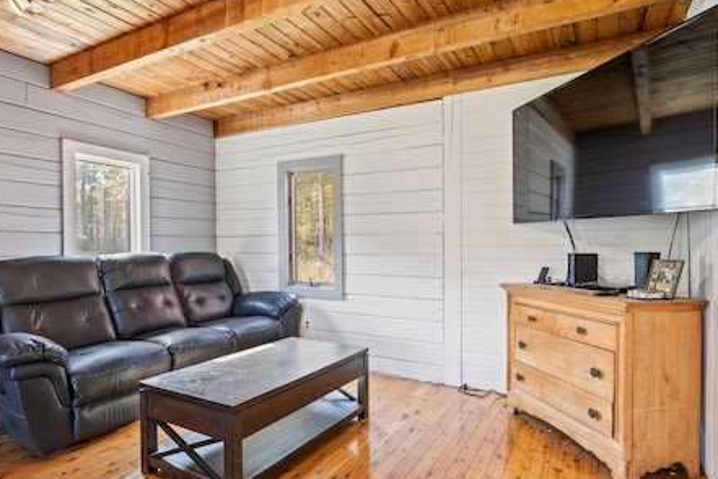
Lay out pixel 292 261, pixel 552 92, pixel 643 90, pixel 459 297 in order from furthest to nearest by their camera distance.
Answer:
pixel 292 261 → pixel 459 297 → pixel 552 92 → pixel 643 90

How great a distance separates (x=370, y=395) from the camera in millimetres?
3463

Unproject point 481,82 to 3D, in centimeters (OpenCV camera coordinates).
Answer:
(94, -120, 364)

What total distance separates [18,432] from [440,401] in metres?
2.66

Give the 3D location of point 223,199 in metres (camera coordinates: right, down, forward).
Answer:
(-1.52, -0.43, 5.05)

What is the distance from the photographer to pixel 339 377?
2.66 m

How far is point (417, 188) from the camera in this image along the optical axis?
12.9 ft

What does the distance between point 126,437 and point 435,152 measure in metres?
3.08

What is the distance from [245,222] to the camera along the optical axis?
4.91 metres

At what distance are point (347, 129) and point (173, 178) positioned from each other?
185cm

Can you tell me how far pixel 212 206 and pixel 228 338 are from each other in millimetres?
2074

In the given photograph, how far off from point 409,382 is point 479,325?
0.78m

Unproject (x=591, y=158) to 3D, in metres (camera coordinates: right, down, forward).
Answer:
(1.35, -0.46, 2.73)

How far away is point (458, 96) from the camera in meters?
3.76

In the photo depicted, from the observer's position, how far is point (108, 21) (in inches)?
115

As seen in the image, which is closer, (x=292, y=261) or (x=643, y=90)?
(x=643, y=90)

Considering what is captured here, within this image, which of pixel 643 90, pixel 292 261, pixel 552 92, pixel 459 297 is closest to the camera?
pixel 643 90

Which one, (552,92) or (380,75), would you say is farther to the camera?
(380,75)

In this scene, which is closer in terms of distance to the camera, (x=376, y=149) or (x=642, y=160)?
(x=642, y=160)

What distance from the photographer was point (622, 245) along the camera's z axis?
311 centimetres

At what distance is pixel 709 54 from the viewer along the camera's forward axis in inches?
82.5

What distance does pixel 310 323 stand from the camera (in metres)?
4.45

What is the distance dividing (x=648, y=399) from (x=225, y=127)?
4.51 meters
